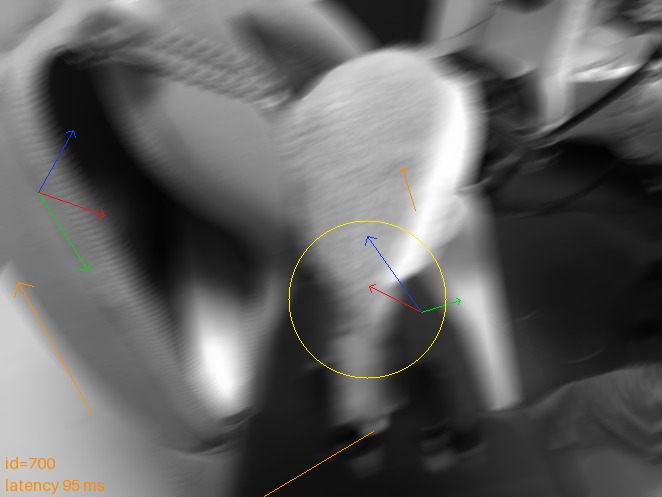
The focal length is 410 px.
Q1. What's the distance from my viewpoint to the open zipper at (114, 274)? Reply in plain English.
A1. 10.3 cm.

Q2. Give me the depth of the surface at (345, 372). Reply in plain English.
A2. Maybe 8.9 cm.

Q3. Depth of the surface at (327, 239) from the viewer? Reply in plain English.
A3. It's roughly 9.2 cm from the lens.

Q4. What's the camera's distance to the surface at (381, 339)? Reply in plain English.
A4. 9.1 cm.

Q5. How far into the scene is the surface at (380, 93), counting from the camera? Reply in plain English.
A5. Depth: 9.4 cm.

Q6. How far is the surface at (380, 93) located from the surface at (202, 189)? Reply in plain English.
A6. About 5.0 cm, straight-line.

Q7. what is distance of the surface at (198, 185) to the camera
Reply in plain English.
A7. Close to 10.2 cm.

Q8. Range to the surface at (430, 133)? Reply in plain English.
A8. About 9.3 cm from the camera.

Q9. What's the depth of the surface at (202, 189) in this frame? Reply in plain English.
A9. That's 10.3 cm.

